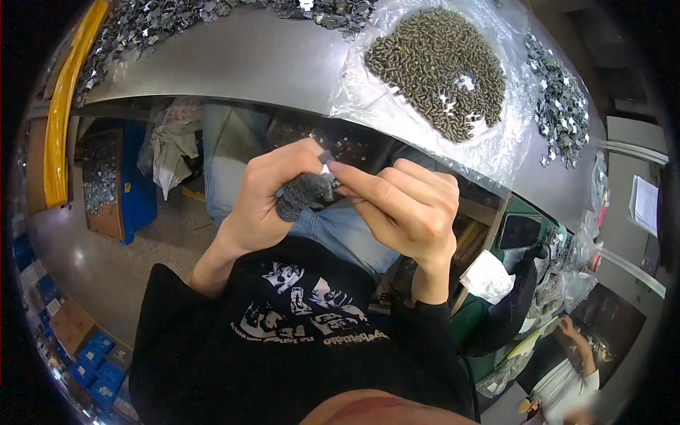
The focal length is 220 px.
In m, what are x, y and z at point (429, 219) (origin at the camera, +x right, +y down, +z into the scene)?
(0.062, 0.001, 0.147)

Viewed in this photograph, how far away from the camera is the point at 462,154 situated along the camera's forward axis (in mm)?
280

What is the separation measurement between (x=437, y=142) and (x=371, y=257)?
0.30 m

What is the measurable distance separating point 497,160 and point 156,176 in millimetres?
831

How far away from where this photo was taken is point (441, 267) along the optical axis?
23.3 cm

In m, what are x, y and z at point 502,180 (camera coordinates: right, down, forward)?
(0.280, -0.065, 0.303)

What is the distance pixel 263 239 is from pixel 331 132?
882 mm

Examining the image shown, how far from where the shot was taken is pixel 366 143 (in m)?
0.99

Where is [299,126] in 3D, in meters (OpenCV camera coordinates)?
(-0.195, -0.416, 0.918)

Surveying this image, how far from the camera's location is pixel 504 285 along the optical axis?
1.141 feet

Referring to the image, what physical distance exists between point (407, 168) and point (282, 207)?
108 millimetres

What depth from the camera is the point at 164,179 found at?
47.7 centimetres

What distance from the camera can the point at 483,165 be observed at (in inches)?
11.43

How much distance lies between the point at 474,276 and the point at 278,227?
1.230ft

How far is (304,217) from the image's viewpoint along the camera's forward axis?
1.549 feet

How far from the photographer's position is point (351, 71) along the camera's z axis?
0.23 metres

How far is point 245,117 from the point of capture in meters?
0.39
